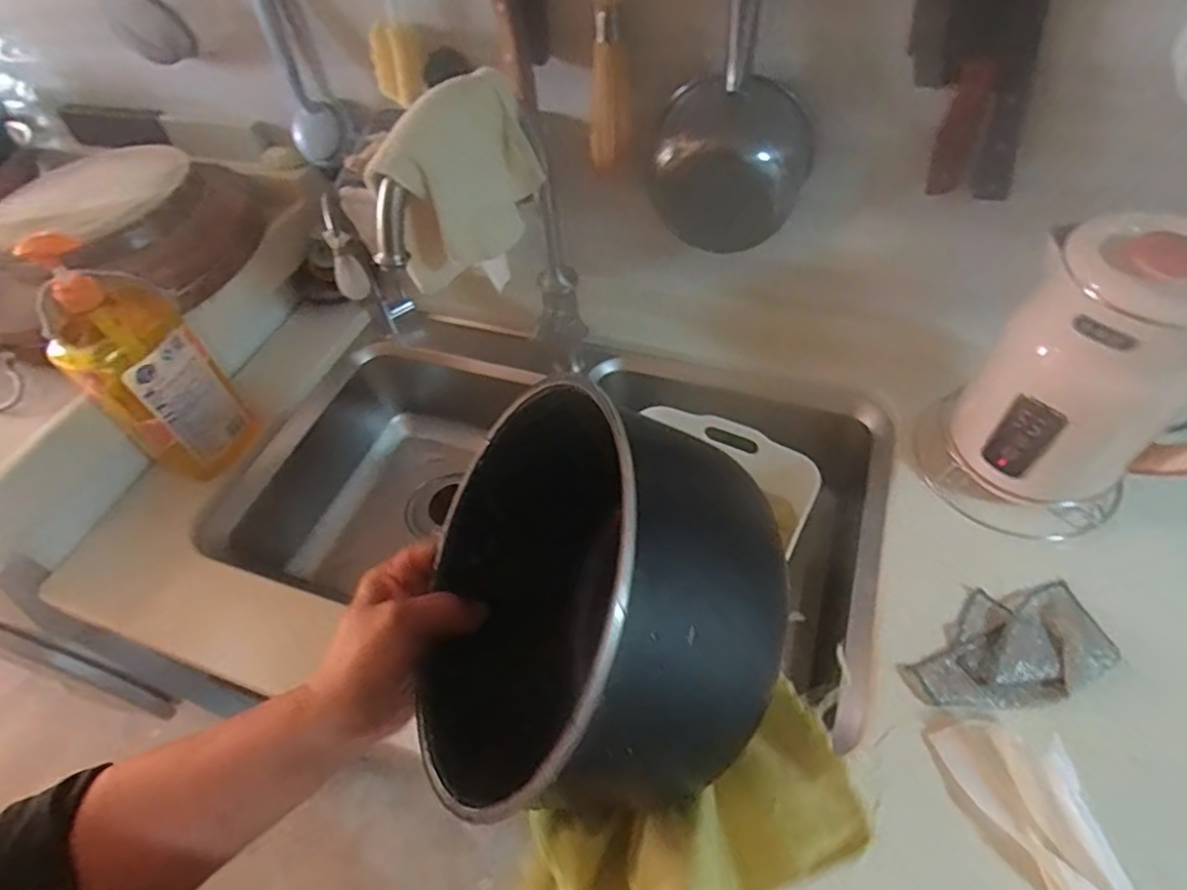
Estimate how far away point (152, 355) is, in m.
0.649
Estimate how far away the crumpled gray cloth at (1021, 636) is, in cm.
56.4
